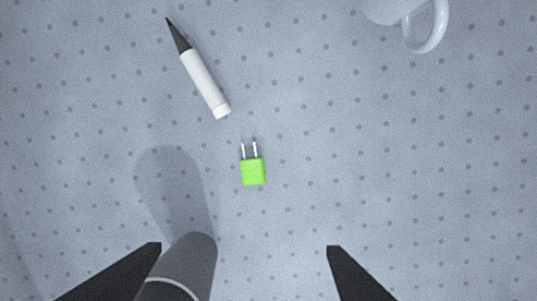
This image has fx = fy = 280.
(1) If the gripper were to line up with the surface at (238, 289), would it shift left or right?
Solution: It's left for the surface at (238, 289).
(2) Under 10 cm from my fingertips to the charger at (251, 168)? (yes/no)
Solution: No
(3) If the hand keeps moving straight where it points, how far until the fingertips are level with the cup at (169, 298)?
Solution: 14.9 cm ahead.
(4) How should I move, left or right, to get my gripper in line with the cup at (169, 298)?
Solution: It's left for the cup at (169, 298).
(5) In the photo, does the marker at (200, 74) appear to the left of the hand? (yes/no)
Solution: Yes
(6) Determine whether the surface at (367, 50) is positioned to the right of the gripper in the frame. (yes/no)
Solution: Yes
